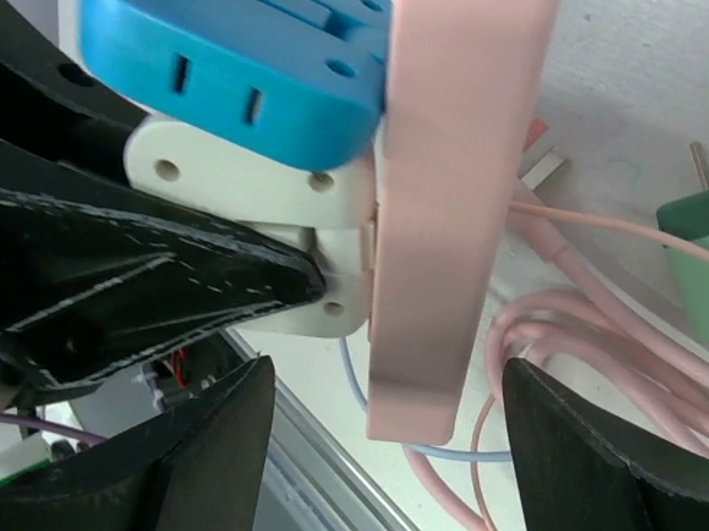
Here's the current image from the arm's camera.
Input: After a vertical flip (top swapped with bottom), which half of the image would the pink power strip be in, right or left?
Output: right
Input: Which way, left or right in the camera's view, would the blue plug block at pixel column 254, row 45 move if kicked on the side turned toward the pink power strip?
Output: left
